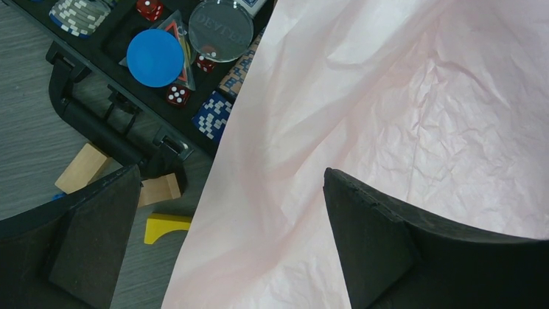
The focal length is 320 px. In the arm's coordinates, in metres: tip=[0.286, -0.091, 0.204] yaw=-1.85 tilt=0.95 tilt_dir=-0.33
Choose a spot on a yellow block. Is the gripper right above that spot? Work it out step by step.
Yellow block: pixel (163, 223)
Where the gripper would land: (223, 167)
Error right in the picture: about -0.052 m
Error up in the picture: about -0.057 m
Picture right, in the arm's axes = (cos(yaw), sin(yaw)) = (cos(-1.85), sin(-1.85)) = (-0.276, -0.961)
Picture up, in the arm's axes = (-sin(yaw), cos(yaw)) = (0.961, -0.276)
Move = error right * picture right + error up * picture up = -0.052 * (-0.276, -0.961) + (-0.057) * (0.961, -0.276) = (-0.040, 0.066) m
Goal = tip + move = (0.286, -0.091) + (-0.040, 0.066) = (0.246, -0.025) m
Length of the move = sqrt((-0.040)^2 + 0.066^2) = 0.077 m
Lined up (within 0.02 m)? 0.077 >= 0.02, so no
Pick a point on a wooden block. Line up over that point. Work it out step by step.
Wooden block: pixel (83, 170)
Where the gripper would land: (223, 167)
Error right in the picture: about -0.128 m
Error up in the picture: about -0.006 m
Picture right, in the arm's axes = (cos(yaw), sin(yaw)) = (cos(-1.85), sin(-1.85)) = (-0.276, -0.961)
Picture up, in the arm's axes = (-sin(yaw), cos(yaw)) = (0.961, -0.276)
Move = error right * picture right + error up * picture up = -0.128 * (-0.276, -0.961) + (-0.006) * (0.961, -0.276) = (0.030, 0.125) m
Goal = tip + move = (0.286, -0.091) + (0.030, 0.125) = (0.316, 0.034) m
Length of the move = sqrt(0.030^2 + 0.125^2) = 0.129 m
Lined up to begin with (within 0.02 m)? 0.129 >= 0.02, so no
